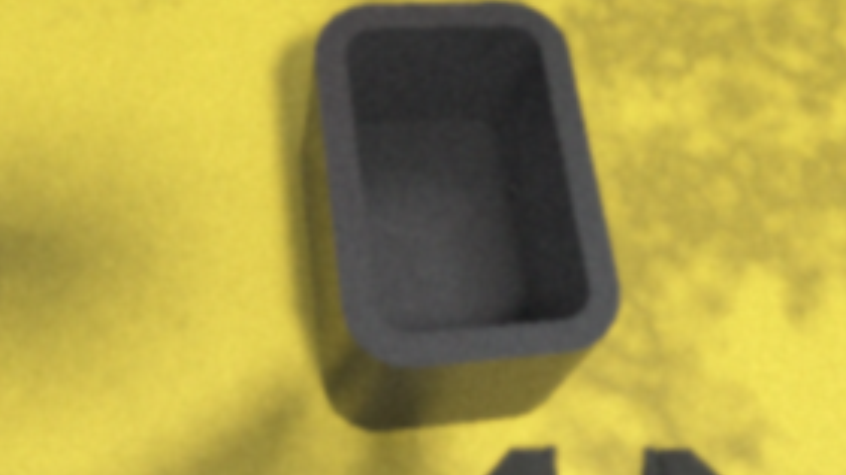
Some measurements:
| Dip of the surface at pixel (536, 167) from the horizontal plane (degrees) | 90° |
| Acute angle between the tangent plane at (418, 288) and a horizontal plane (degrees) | 0° |
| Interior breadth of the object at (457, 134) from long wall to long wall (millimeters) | 39 millimeters |
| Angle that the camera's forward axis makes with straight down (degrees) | 24° |
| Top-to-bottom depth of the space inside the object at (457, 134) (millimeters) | 40 millimeters |
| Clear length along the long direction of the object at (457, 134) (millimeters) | 61 millimeters |
